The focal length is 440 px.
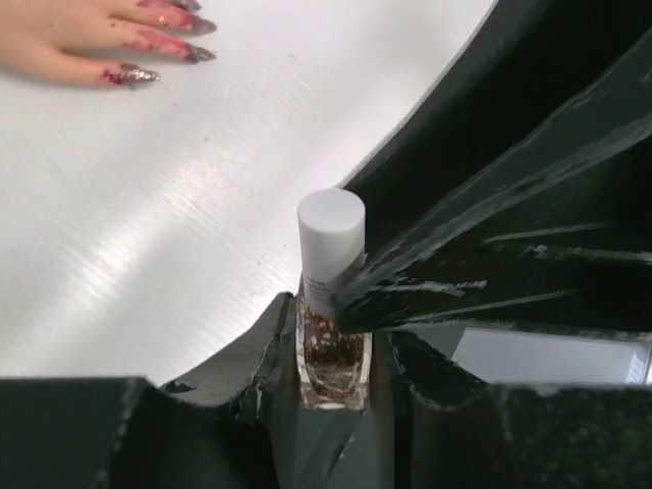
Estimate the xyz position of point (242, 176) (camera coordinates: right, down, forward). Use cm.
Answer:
(-6.7, -5.4, 36.0)

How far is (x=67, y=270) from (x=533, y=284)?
286 mm

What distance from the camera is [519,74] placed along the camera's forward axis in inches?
4.05

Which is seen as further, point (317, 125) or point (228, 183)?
point (317, 125)

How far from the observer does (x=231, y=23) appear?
1.209 feet

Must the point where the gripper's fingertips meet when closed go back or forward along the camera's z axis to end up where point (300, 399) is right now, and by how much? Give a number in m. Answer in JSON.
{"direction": "back", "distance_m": 0.021}

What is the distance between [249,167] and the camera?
1.194 feet

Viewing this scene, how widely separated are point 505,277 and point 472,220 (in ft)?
0.08

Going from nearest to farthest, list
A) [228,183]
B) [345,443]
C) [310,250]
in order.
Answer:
1. [310,250]
2. [228,183]
3. [345,443]

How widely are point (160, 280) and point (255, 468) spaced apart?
27.9 centimetres

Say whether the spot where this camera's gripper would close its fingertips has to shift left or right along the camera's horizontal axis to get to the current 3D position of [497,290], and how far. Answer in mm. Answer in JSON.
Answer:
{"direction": "right", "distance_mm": 38}

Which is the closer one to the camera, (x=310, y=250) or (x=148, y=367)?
(x=310, y=250)

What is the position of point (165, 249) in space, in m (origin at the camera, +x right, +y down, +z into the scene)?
(-0.116, 0.003, 0.324)

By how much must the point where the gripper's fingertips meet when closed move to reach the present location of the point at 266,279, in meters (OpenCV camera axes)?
(-0.051, 0.009, 0.212)

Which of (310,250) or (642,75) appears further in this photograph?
(310,250)

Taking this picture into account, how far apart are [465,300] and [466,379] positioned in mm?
30

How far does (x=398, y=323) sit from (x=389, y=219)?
2.8 centimetres

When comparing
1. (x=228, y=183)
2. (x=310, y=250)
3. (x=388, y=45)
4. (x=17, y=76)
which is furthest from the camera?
(x=388, y=45)

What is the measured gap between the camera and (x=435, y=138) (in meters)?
0.11

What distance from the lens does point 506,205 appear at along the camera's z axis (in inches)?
3.51

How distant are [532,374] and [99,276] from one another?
48.5 cm

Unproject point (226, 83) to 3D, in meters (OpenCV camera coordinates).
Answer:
(-0.080, -0.130, 0.361)

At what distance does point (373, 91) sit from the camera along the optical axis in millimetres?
440

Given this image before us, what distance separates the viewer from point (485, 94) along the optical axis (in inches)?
4.17

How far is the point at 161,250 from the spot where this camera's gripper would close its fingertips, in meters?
0.21

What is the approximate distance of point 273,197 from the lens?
0.37m

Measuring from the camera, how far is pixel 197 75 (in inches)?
13.72
